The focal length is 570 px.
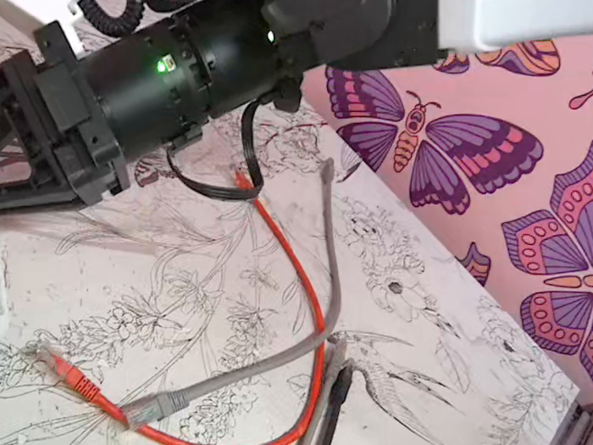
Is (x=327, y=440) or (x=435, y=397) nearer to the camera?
(x=327, y=440)

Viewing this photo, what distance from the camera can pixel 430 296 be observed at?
2.136 feet

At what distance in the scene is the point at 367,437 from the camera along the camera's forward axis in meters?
0.438

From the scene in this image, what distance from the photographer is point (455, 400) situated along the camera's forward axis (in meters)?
0.537

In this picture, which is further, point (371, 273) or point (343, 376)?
point (371, 273)

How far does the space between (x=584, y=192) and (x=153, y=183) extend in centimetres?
50.7

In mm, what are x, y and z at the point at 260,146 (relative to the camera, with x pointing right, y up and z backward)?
(-47, 83, -671)

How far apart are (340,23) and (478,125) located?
551mm

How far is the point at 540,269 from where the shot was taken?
2.462 ft

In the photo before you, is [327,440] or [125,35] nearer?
[125,35]

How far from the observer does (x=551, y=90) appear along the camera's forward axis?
71.9 centimetres

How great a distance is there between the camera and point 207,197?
53.5cm

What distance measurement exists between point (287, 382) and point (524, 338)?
1.281ft

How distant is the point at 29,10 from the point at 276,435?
0.286 meters

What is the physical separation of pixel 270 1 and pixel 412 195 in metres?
0.594

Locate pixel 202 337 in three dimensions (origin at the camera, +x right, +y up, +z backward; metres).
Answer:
(-0.071, -0.079, -0.411)

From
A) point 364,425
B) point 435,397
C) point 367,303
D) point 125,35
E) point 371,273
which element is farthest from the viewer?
point 371,273

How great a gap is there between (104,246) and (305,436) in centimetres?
19.5

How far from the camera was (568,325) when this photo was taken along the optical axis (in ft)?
2.425

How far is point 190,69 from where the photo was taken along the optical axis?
0.284 m

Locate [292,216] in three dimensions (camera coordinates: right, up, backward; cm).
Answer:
(-0.8, 0.5, -60.1)

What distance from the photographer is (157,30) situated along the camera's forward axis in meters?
0.286

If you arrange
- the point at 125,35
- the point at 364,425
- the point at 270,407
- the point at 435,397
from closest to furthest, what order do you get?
1. the point at 125,35
2. the point at 270,407
3. the point at 364,425
4. the point at 435,397
